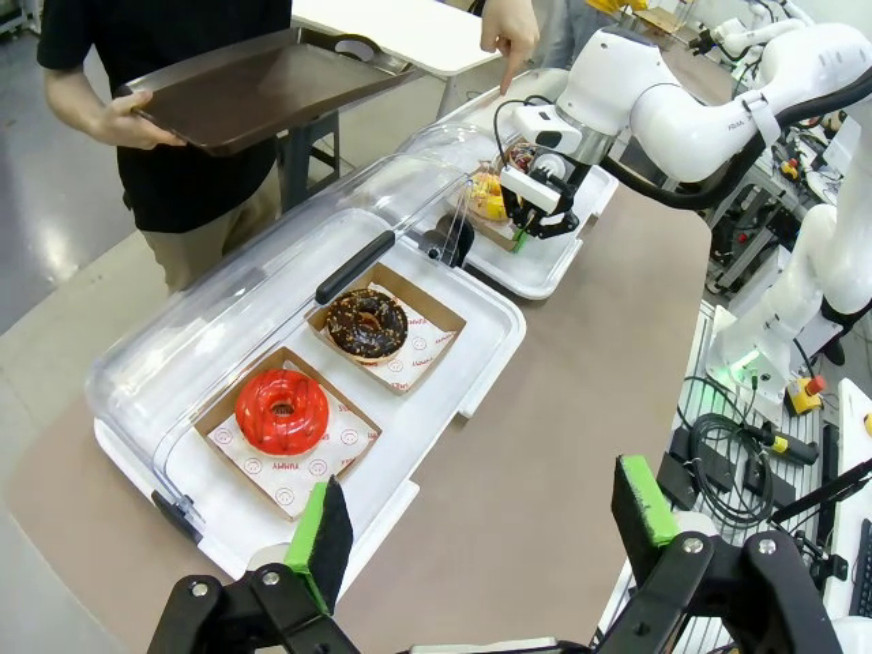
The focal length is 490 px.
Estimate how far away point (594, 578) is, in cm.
52.8
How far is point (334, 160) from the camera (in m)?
1.584
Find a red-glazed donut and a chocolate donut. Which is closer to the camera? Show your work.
Red-glazed donut: pixel (282, 409), depth ≈ 49.7 cm
Chocolate donut: pixel (368, 323), depth ≈ 59.1 cm
Comparison: 49.7 < 59.1
Closer to the camera: red-glazed donut
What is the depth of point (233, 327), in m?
0.542
